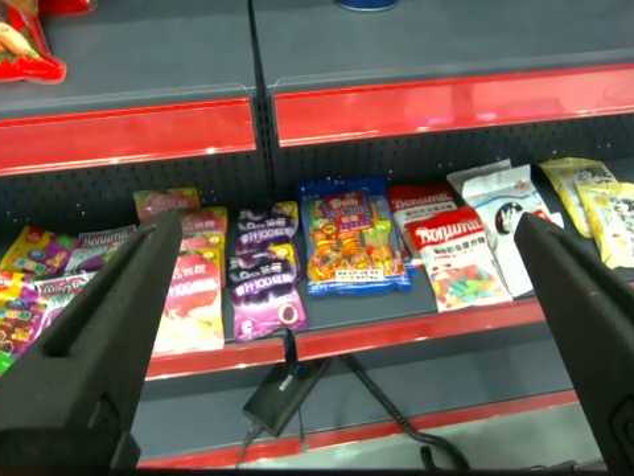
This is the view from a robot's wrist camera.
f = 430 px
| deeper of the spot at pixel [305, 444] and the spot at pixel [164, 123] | The spot at pixel [305, 444]. |
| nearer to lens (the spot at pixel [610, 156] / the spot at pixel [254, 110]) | The spot at pixel [254, 110]. |
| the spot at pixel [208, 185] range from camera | 30.6 inches. |
